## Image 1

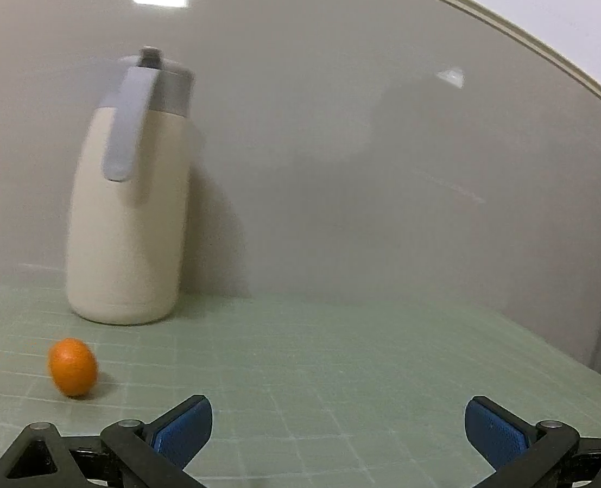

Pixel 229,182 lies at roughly 52.2 cm from the camera.
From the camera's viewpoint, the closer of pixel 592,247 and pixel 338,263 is pixel 338,263.
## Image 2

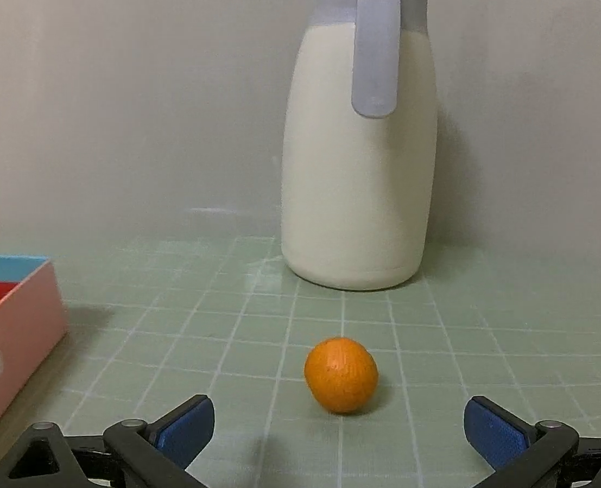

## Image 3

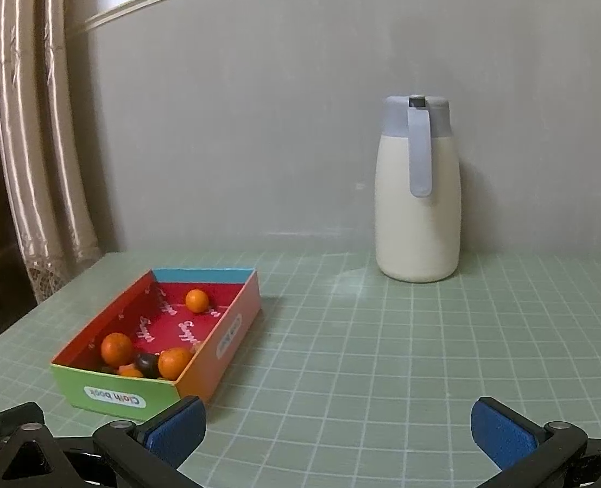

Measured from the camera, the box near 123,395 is 32.9 cm away.
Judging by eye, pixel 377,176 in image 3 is 55.9 cm from the camera.
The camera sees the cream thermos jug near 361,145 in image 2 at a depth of 27.3 cm.
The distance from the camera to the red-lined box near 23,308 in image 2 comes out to 20.3 cm.
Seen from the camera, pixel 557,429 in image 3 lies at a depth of 7.4 cm.
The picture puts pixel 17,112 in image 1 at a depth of 43.2 cm.
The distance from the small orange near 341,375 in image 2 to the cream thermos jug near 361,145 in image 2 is 16.2 cm.
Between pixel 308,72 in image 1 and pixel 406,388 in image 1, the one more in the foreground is pixel 406,388 in image 1.
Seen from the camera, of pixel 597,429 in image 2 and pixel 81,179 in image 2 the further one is pixel 81,179 in image 2.
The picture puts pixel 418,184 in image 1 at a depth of 59.0 cm.
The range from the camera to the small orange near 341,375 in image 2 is 17.8 cm.
